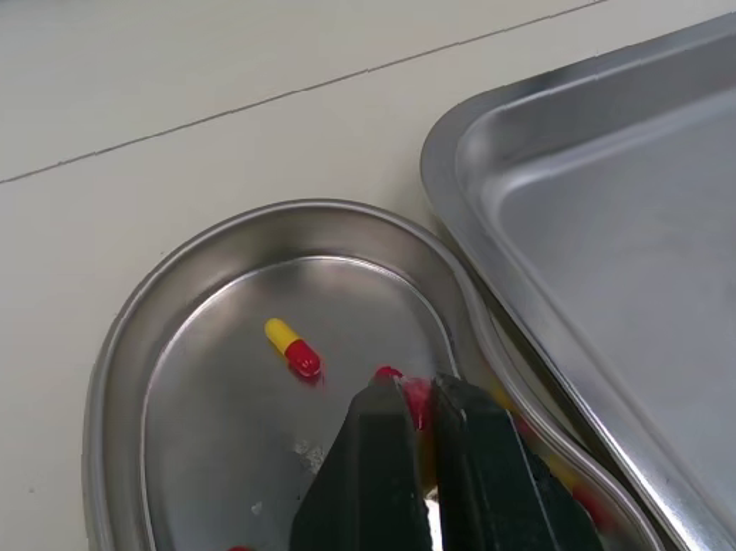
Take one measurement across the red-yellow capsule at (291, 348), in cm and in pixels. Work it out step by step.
Actual span ≈ 2.2 cm
Opposite edges: (266, 323), (317, 374)
Span in pixels = √((317 − 266)² + (374 − 323)²) = 72 px
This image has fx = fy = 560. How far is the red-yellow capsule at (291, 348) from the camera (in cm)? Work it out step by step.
Distance = focal length × actual span / span in pixels = 560 × 2.2 / 72 = 17.1 cm
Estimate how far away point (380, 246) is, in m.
0.174
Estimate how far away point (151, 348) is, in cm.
15.4
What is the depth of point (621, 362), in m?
0.168
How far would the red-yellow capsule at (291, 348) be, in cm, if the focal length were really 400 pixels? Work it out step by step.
Distance = focal length × actual span / span in pixels = 400 × 2.2 / 72 = 12.2 cm
